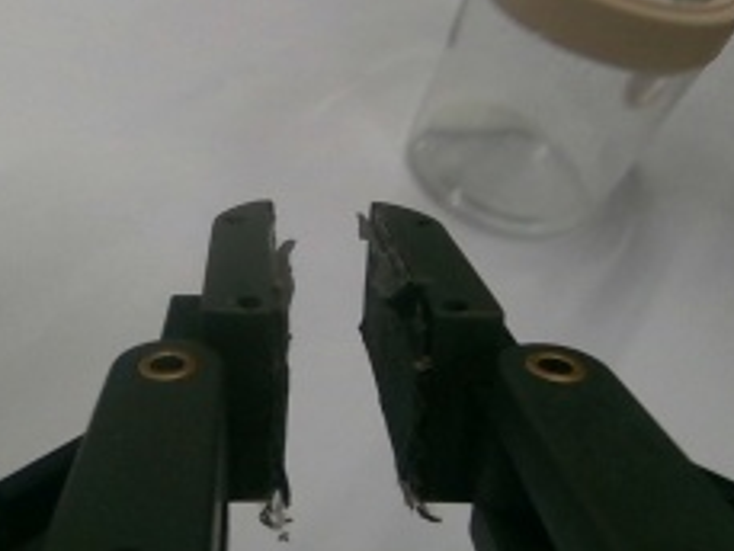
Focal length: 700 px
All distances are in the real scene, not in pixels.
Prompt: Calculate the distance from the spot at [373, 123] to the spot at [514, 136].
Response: About 7.5 centimetres

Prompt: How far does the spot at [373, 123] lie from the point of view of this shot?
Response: About 29.4 centimetres

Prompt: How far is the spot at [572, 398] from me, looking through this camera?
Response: About 7.4 centimetres

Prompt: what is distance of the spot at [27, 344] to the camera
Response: About 18.7 centimetres

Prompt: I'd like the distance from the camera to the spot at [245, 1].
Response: About 33.0 centimetres

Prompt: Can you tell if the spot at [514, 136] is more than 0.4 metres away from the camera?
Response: No

